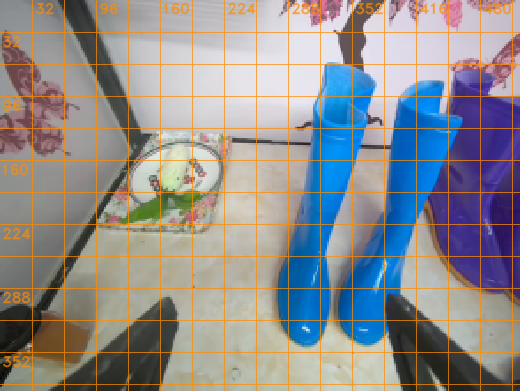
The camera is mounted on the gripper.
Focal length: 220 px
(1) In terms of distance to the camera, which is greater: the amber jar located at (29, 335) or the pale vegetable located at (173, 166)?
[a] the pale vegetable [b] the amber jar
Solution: a
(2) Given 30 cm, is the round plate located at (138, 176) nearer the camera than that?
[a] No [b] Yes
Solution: a
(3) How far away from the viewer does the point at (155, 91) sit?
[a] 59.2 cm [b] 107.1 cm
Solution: a
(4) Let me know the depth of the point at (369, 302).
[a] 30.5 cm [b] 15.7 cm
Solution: a
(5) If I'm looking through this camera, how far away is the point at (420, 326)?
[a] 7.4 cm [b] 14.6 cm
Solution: a
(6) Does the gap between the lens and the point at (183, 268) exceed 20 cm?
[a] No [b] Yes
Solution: b
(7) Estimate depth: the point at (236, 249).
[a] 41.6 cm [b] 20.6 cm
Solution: a
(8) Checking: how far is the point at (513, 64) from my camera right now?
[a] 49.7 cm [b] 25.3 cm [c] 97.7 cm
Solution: a
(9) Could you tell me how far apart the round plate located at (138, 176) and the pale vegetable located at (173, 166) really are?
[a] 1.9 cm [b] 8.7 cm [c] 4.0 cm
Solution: b
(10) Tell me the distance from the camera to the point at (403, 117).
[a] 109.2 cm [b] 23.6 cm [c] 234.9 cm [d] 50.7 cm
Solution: b
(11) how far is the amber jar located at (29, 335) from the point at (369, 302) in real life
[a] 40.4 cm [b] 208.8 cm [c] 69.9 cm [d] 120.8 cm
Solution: a
